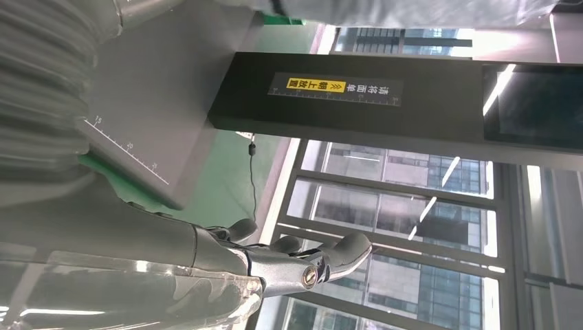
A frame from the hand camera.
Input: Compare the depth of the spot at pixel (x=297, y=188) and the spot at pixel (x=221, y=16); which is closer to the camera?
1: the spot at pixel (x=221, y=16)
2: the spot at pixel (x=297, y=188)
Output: 1
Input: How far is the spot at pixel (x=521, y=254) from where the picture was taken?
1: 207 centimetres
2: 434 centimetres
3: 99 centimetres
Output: 1
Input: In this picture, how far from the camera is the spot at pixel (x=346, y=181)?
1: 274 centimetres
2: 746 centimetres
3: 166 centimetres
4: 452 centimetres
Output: 1
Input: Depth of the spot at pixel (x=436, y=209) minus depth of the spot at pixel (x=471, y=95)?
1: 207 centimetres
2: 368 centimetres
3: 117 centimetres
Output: 1
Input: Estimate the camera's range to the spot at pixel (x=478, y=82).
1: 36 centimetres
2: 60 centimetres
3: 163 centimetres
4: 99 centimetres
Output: 1
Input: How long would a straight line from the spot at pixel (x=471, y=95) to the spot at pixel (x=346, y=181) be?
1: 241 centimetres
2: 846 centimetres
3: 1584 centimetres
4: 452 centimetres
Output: 1
